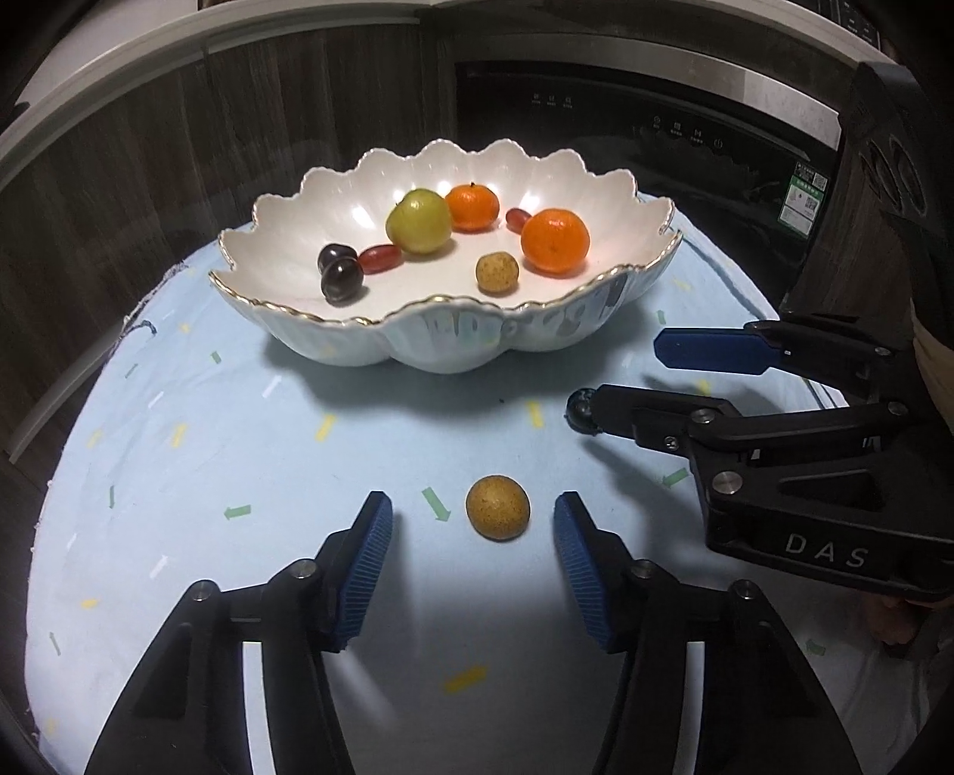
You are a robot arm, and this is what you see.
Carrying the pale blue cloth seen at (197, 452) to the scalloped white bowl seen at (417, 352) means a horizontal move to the right in the frame.
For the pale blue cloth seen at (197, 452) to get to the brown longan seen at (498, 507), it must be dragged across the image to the right.
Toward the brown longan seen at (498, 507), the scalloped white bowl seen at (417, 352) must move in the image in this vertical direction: down.
